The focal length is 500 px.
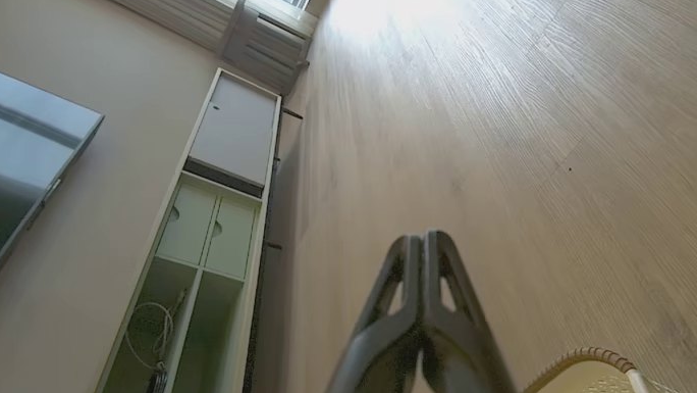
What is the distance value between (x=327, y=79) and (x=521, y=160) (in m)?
1.914

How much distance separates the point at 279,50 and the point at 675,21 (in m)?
3.157

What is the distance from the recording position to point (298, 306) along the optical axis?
1.746m

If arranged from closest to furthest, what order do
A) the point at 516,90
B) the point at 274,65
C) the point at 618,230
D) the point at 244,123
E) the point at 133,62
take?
the point at 618,230, the point at 516,90, the point at 244,123, the point at 133,62, the point at 274,65

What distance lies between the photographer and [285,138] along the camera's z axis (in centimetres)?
315.0

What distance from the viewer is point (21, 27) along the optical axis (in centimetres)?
292.6

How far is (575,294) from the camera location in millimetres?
645

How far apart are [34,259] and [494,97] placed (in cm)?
170.2

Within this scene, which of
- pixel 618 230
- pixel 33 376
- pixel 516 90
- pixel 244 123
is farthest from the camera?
pixel 244 123

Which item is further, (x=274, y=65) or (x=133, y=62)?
(x=274, y=65)

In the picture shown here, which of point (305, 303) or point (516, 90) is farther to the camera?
point (305, 303)

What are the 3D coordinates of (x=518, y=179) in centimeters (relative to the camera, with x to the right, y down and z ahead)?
(29.6, -2.9, 84.7)

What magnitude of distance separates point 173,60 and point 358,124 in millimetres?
2025

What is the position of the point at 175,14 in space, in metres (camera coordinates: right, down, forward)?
(-1.187, -1.264, 3.601)

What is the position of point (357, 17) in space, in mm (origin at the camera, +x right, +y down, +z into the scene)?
(46, -906, 2522)

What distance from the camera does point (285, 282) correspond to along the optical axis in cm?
199.7

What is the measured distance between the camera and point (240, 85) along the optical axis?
2.707 m

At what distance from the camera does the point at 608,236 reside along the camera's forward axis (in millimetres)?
623

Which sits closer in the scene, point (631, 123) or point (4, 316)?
point (631, 123)

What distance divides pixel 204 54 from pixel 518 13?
3.041 m

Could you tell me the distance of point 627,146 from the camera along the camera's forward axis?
638 mm

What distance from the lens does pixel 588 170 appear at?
693 millimetres

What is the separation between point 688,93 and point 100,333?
5.995 ft
